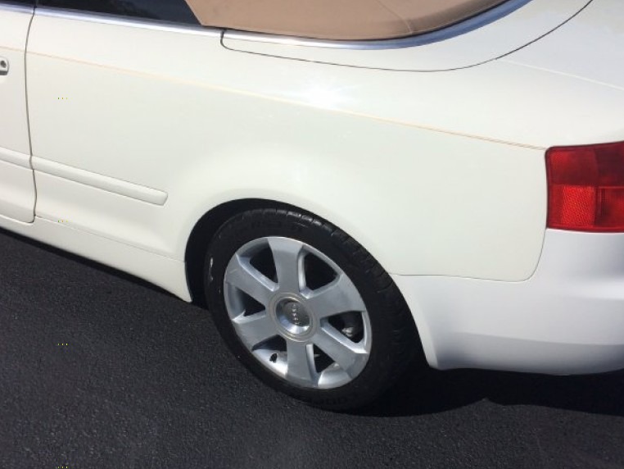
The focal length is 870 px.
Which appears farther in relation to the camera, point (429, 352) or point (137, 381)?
point (137, 381)

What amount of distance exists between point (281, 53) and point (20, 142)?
3.52 ft

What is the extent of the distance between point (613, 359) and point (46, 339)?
1.90 m

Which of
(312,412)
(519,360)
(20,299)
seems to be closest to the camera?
(519,360)

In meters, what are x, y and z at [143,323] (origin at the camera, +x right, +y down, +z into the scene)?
(-0.61, 0.32, 3.16)

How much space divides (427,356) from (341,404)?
1.27ft

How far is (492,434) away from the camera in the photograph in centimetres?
264

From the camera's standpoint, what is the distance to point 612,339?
218 cm

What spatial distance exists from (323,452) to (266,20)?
126 centimetres

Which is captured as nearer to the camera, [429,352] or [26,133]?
[429,352]

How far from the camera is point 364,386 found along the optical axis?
2.56 m

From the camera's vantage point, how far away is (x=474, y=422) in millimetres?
2687

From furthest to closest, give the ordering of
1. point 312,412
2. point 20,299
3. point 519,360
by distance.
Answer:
point 20,299
point 312,412
point 519,360

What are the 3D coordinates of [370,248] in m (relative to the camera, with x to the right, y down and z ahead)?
(0.15, 0.04, 2.28)

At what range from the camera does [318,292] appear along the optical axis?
2480 mm

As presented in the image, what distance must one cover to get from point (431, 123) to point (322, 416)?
1062mm

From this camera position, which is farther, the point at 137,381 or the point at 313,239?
the point at 137,381

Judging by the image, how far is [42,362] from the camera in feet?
9.63

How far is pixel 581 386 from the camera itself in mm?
2827

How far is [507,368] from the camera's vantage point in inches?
93.9

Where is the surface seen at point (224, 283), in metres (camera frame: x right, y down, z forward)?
(-0.27, 0.15, 2.69)

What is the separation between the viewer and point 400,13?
2.32 m

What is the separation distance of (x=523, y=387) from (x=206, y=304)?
1.12 meters
